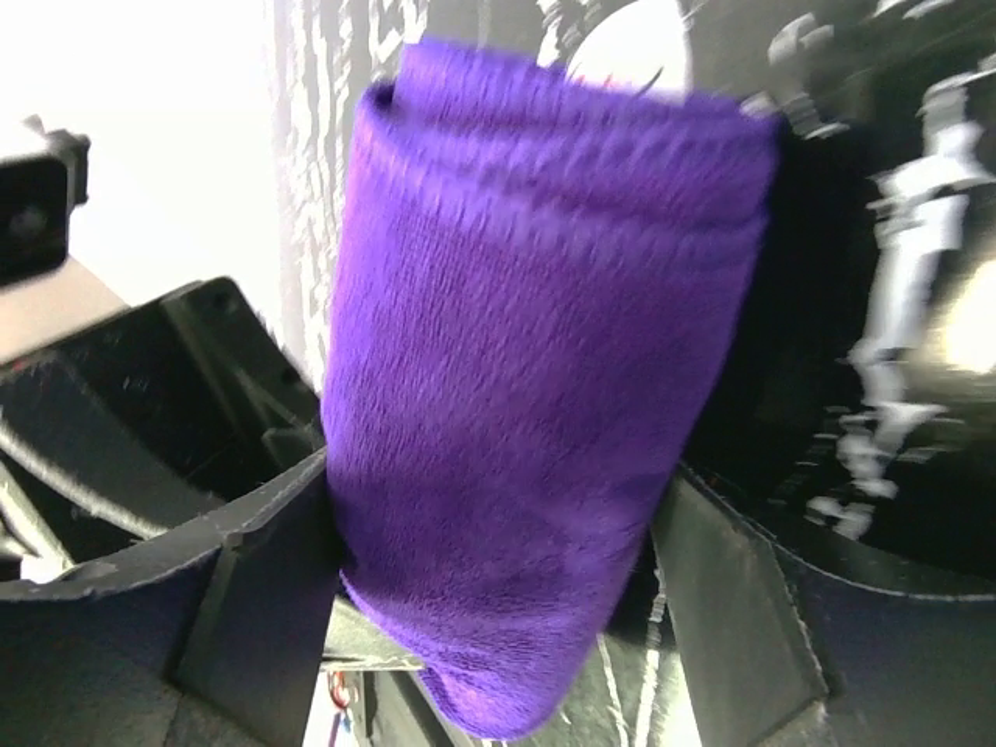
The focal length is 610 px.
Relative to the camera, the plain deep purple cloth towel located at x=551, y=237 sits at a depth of 3.3 inches.
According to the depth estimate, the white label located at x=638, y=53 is 5.6 inches from the camera.
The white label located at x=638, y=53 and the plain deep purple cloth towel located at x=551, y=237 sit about 3.3 inches from each other.
